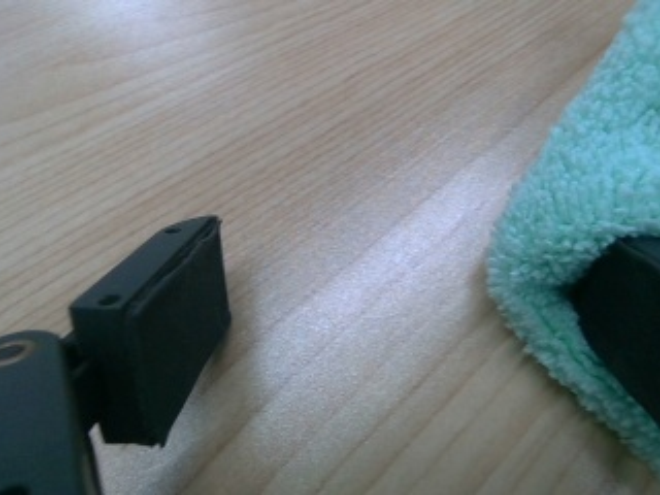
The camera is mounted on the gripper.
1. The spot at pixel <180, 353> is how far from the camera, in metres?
Approximately 0.074 m.
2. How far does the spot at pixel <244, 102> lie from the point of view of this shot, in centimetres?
Roughly 13.1 cm from the viewpoint.
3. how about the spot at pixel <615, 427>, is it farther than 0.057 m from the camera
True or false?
true
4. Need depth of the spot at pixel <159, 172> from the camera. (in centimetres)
12.2 cm or so.
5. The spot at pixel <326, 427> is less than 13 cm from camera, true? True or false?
true
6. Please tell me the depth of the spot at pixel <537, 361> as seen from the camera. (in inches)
Approximately 3.6 in.
